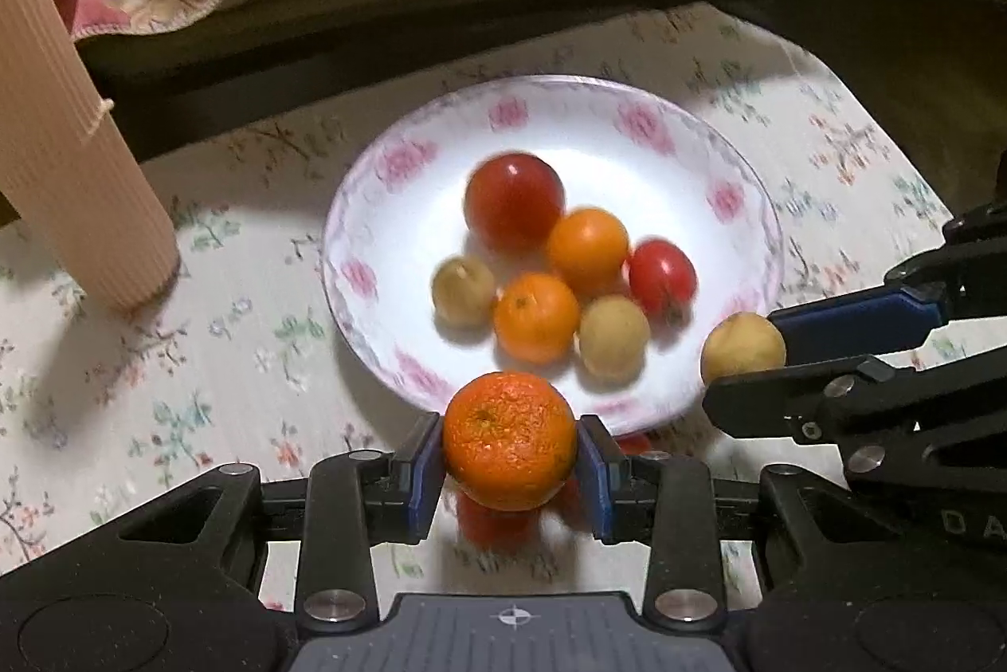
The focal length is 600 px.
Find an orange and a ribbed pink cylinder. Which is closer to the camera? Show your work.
Orange: at (508, 423), depth ≈ 14.2 cm
Ribbed pink cylinder: at (48, 171), depth ≈ 17.5 cm
Comparison: 14.2 < 17.5
Closer to the camera: orange
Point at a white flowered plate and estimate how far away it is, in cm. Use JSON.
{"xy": [624, 150], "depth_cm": 27.8}
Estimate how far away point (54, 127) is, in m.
0.17
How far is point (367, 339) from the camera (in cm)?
20.7
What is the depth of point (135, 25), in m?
0.21
